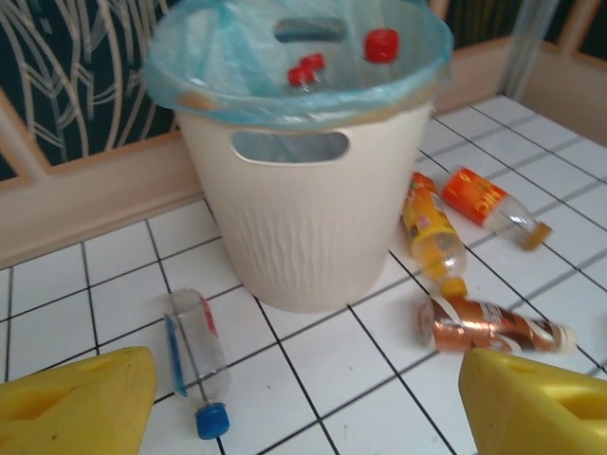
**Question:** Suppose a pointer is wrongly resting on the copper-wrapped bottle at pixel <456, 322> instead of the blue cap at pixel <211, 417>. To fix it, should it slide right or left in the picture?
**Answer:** Left.

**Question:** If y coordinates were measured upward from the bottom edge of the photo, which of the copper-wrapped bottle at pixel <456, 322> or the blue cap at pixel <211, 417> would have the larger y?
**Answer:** The copper-wrapped bottle.

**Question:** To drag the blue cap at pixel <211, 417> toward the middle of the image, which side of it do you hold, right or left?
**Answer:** Right.

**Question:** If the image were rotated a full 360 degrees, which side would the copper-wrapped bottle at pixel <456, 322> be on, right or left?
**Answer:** Right.

